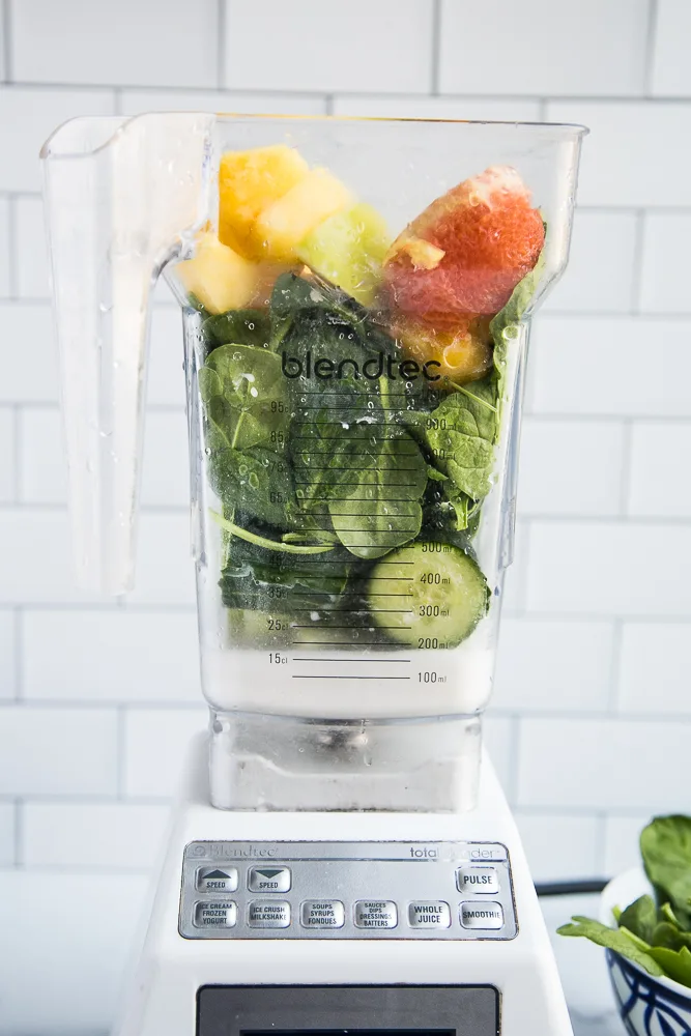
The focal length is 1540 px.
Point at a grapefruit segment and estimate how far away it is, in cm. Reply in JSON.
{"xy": [468, 249], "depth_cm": 50.5}
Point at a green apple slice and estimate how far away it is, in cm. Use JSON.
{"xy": [348, 251], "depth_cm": 50.9}
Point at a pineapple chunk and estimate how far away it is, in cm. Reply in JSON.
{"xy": [253, 190], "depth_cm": 50.3}
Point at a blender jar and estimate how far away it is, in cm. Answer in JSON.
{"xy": [318, 420], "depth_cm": 52.7}
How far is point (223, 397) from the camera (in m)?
0.528
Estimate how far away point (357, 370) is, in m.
0.524
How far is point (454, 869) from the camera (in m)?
0.523
